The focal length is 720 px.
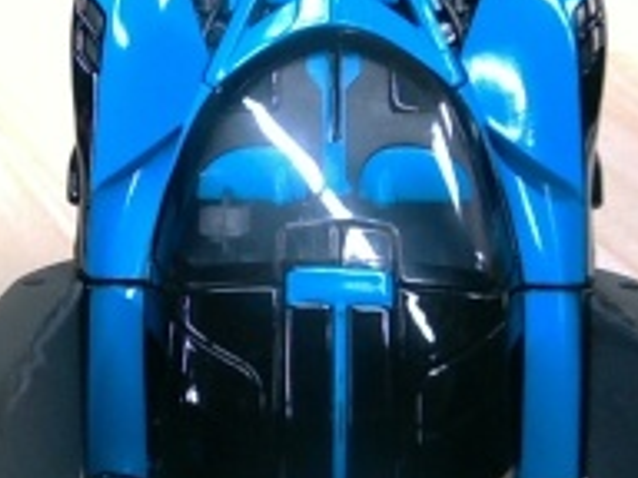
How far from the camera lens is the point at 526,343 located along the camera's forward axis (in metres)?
0.08

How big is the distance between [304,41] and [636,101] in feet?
0.55

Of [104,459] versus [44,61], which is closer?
[104,459]

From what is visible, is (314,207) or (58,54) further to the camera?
(58,54)

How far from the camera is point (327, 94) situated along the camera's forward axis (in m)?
0.08

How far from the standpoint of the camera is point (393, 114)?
0.270 ft

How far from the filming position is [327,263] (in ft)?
0.26

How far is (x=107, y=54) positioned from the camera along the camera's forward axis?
0.08m

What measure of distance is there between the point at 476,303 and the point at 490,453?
1.7 centimetres

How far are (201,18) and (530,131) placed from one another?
0.04m

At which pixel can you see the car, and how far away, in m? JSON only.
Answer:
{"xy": [337, 204], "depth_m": 0.081}

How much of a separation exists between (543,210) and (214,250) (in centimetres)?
3.7

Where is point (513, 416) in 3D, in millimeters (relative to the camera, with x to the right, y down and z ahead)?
(22, 20, 84)

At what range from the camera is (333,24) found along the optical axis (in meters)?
0.08

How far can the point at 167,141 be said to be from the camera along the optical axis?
8.1 cm

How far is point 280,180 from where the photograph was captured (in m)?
0.08

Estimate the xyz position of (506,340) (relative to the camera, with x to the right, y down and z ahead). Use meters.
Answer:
(0.021, 0.012, 0.083)
